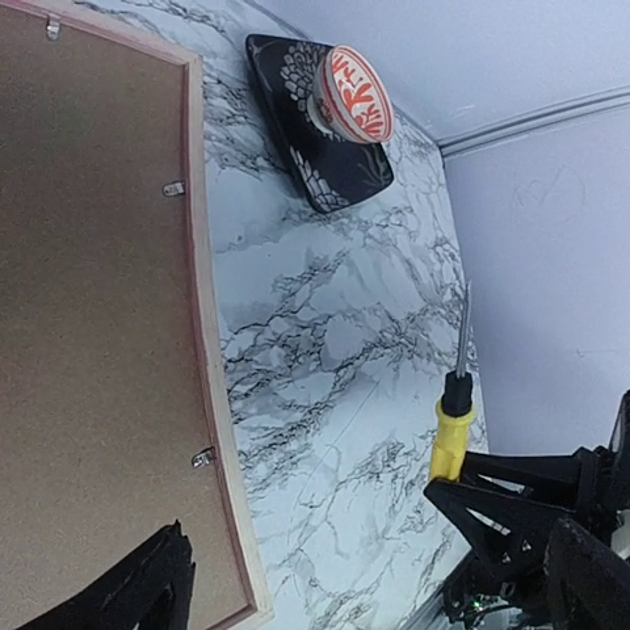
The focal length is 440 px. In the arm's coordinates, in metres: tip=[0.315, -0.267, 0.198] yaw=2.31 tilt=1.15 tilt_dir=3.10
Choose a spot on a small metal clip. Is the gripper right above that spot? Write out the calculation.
Small metal clip: pixel (205, 458)
Spot straight below the gripper: (77, 481)
Offset right in the image ≈ 0.086 m
Offset up in the image ≈ 0.016 m
Image right, in the arm's axes = (cos(yaw), sin(yaw)) = (cos(2.31), sin(2.31)) = (-0.674, 0.739)
Image up, in the arm's axes = (-sin(yaw), cos(yaw)) = (-0.739, -0.674)
Move = offset right * image right + offset up * image up = 0.086 * (-0.674, 0.739) + 0.016 * (-0.739, -0.674) = (-0.070, 0.053) m
Goal = tip + move = (0.315, -0.267) + (-0.070, 0.053) = (0.245, -0.214) m
Distance to move = sqrt((-0.070)^2 + 0.053^2) = 0.088 m
Lined up (within 0.02 m)? 0.088 >= 0.02, so no
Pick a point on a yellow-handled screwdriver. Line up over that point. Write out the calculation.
Yellow-handled screwdriver: pixel (456, 410)
Spot straight below the gripper: (77, 481)
Offset right in the image ≈ 0.115 m
Offset up in the image ≈ 0.041 m
Image right, in the arm's axes = (cos(yaw), sin(yaw)) = (cos(2.31), sin(2.31)) = (-0.674, 0.739)
Image up, in the arm's axes = (-sin(yaw), cos(yaw)) = (-0.739, -0.674)
Move = offset right * image right + offset up * image up = 0.115 * (-0.674, 0.739) + 0.041 * (-0.739, -0.674) = (-0.108, 0.057) m
Goal = tip + move = (0.315, -0.267) + (-0.108, 0.057) = (0.207, -0.210) m
Distance to move = sqrt((-0.108)^2 + 0.057^2) = 0.122 m
Lined up before moving (within 0.02 m)? 0.122 >= 0.02, so no
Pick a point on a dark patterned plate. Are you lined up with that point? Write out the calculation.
Dark patterned plate: pixel (339, 173)
Spot straight below the gripper: (77, 481)
Offset right in the image ≈ 0.232 m
Offset up in the image ≈ 0.305 m
Image right, in the arm's axes = (cos(yaw), sin(yaw)) = (cos(2.31), sin(2.31)) = (-0.674, 0.739)
Image up, in the arm's axes = (-sin(yaw), cos(yaw)) = (-0.739, -0.674)
Move = offset right * image right + offset up * image up = 0.232 * (-0.674, 0.739) + 0.305 * (-0.739, -0.674) = (-0.382, -0.034) m
Goal = tip + move = (0.315, -0.267) + (-0.382, -0.034) = (-0.067, -0.301) m
Distance to move = sqrt((-0.382)^2 + (-0.034)^2) = 0.384 m
Lined up (within 0.02 m)? 0.384 >= 0.02, so no
